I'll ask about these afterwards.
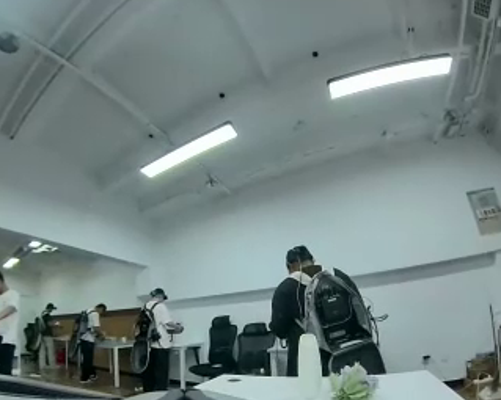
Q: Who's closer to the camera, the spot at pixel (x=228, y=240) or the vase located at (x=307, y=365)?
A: the vase located at (x=307, y=365)
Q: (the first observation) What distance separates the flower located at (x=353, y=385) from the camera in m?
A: 0.52 m
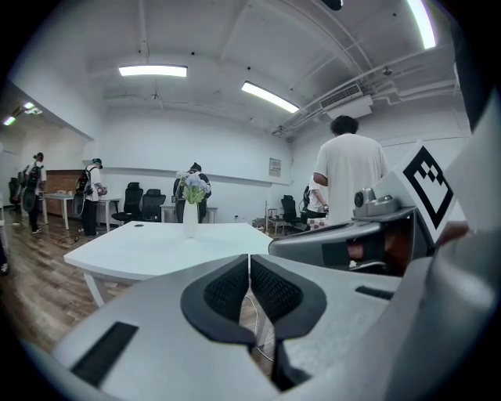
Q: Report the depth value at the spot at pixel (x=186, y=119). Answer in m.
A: 2.46 m
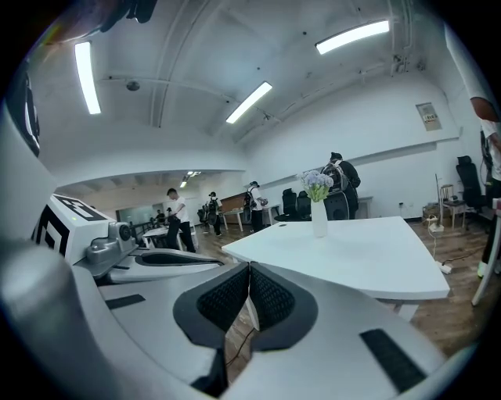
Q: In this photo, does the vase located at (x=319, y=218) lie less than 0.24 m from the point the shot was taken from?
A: no
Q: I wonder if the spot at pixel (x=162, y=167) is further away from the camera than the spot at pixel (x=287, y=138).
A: no
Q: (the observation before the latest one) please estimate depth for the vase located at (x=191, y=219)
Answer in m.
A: 0.55 m
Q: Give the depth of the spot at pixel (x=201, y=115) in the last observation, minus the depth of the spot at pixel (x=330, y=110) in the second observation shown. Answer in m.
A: 0.69 m
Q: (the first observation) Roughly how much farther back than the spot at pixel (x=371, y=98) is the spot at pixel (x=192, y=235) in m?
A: 0.96 m
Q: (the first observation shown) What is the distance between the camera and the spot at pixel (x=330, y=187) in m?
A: 3.39 m
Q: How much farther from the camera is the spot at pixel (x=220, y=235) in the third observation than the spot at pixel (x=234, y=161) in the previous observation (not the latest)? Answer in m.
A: 0.87 m
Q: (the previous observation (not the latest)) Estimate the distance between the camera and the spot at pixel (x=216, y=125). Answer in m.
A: 2.79 m
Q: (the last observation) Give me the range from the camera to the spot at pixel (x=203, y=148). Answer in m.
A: 3.07 m
